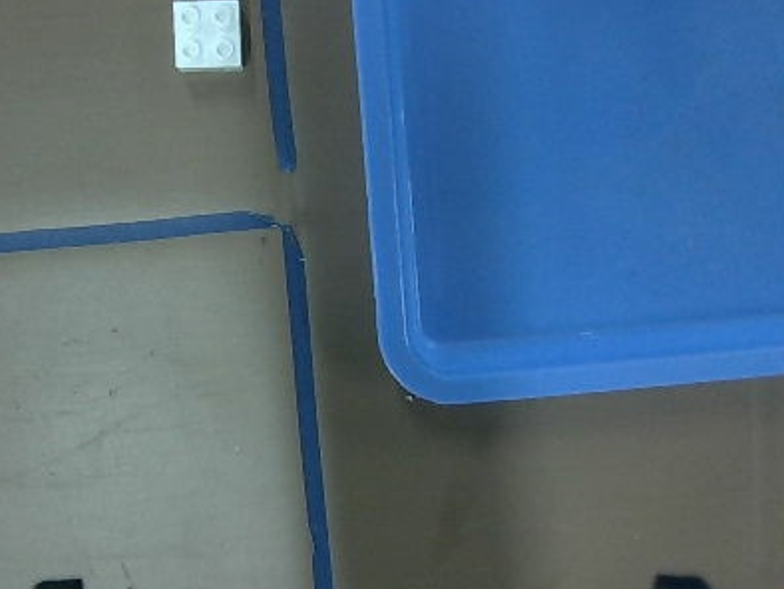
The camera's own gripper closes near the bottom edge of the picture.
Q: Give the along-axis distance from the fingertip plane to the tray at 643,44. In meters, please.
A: 0.329 m in the pointing direction.
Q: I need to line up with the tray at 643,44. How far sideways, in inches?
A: Just about 6.3 in to the right.
